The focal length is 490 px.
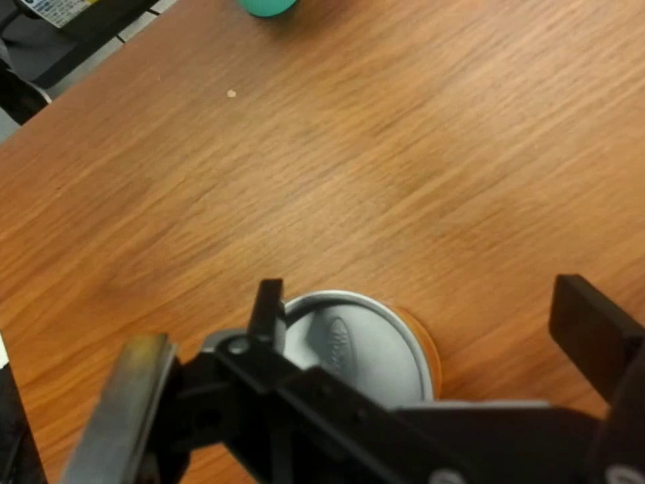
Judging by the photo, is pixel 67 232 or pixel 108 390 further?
pixel 67 232

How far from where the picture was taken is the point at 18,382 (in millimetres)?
277

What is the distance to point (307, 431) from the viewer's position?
88 mm

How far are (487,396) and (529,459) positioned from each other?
127 millimetres

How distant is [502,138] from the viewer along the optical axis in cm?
21.6

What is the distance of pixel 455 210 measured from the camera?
21.8cm

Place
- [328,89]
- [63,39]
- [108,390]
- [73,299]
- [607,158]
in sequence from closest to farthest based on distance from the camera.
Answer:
[108,390], [607,158], [328,89], [73,299], [63,39]

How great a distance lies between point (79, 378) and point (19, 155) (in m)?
0.142

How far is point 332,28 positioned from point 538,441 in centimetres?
22.0

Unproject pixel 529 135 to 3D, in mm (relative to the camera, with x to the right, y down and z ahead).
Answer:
(90, -46, 213)

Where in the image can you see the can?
(365, 349)

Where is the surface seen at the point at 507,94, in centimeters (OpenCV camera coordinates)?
(8.3, -6.6, 21.8)

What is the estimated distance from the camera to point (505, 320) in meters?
0.204

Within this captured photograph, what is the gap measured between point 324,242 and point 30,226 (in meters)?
0.182

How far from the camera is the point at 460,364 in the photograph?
0.207 meters

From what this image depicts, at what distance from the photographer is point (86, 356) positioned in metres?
0.268

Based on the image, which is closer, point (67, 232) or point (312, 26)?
point (312, 26)

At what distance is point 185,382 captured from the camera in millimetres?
111
